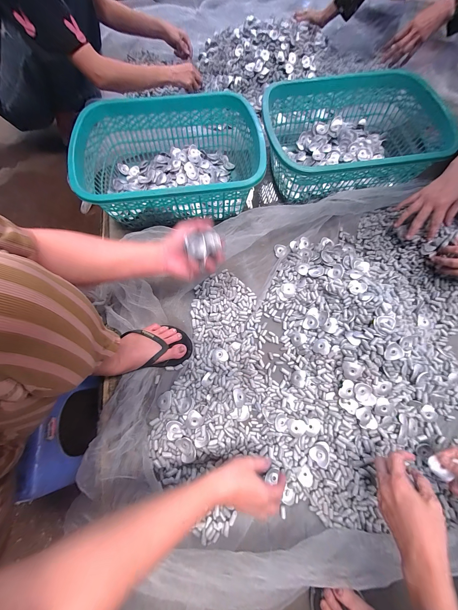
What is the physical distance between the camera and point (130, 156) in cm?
71.0

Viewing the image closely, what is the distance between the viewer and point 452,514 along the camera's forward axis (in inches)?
16.02

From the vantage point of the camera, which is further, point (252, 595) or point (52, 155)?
point (52, 155)

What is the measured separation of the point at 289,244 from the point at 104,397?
58.8 centimetres

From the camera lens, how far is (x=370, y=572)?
1.124 ft

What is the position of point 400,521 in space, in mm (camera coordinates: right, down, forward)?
(231, 292, 305)

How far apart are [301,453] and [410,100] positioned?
0.963 m

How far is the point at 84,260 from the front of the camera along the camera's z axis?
35.3 cm

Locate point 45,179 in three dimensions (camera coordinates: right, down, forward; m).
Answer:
(-0.774, -0.530, 0.951)

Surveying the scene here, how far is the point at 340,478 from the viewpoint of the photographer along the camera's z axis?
1.365 ft

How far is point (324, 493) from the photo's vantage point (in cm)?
42.9

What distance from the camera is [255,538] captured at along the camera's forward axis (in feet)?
1.328

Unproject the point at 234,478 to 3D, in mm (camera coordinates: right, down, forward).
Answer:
(8, 257, 334)

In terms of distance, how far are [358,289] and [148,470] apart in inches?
22.64

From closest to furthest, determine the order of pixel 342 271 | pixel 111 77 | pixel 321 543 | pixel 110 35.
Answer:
pixel 321 543, pixel 342 271, pixel 111 77, pixel 110 35

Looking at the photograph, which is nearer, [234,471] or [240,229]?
[234,471]

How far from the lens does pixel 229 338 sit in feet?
1.743

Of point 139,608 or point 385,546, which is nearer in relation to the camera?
point 139,608

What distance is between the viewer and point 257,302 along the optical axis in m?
0.567

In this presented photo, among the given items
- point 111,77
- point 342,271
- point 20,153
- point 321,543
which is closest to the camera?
point 321,543

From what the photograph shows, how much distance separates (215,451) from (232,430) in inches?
1.93

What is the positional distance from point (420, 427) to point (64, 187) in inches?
56.15

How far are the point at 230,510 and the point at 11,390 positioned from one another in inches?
17.24
